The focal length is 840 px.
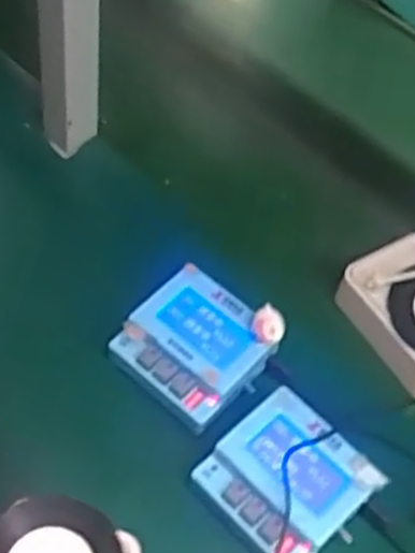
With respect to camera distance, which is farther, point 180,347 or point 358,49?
point 358,49

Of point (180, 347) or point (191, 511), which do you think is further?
point (191, 511)

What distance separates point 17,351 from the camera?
3.257 feet

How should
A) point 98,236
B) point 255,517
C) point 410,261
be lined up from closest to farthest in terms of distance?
1. point 255,517
2. point 410,261
3. point 98,236

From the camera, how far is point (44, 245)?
94.6 cm

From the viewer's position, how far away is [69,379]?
976 mm

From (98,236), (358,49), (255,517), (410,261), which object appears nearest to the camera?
(255,517)

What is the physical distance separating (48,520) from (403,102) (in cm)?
69.8

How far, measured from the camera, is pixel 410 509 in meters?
0.656

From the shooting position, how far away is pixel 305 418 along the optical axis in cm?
64.2

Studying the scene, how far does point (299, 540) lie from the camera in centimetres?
60.4

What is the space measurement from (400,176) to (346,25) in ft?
0.942

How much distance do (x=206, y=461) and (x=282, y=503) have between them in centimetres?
6.2

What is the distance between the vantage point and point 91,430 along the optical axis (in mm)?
976

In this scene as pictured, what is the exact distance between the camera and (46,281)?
3.139 feet

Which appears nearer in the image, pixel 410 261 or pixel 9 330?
pixel 410 261

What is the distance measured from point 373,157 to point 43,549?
0.525 m

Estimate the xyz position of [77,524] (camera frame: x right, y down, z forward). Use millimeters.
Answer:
(-88, 168, 574)

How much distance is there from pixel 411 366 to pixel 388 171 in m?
0.245

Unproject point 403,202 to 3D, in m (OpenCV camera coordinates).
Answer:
(0.195, -0.074, 0.846)

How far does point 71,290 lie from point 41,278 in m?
0.040

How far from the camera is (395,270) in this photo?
0.740m

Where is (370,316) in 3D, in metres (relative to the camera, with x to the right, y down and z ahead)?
(0.140, 0.034, 0.736)
